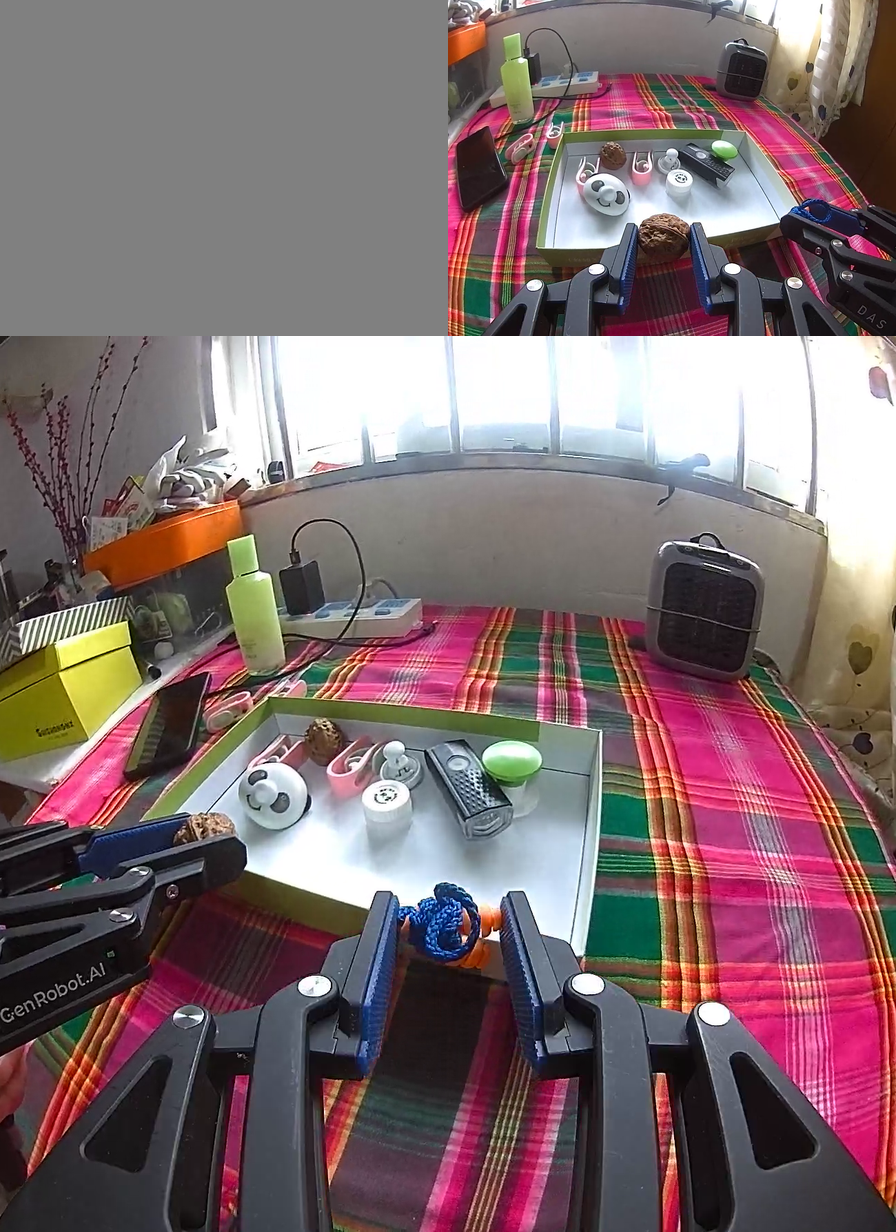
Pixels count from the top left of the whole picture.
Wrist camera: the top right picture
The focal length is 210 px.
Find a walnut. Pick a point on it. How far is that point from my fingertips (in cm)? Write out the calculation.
Where the fingertips would meet: at (662, 230), depth ≈ 13.1 cm
Walnut: at (664, 235), depth ≈ 10.7 cm
Forward = object depth - fingertip depth = 10.7 - 13.1 = -2.4 cm
Right of the fingertips ≈ 0.1 cm
Down from the fingertips ≈ -0.3 cm
Distance = sqrt(forward^2 + right^2 + down^2) = sqrt((-2.4)^2 + 0.1^2 + (-0.3)^2) = 2.4 cm
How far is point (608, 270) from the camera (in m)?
0.08
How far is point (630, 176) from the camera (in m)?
0.23
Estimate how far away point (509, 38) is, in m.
0.19
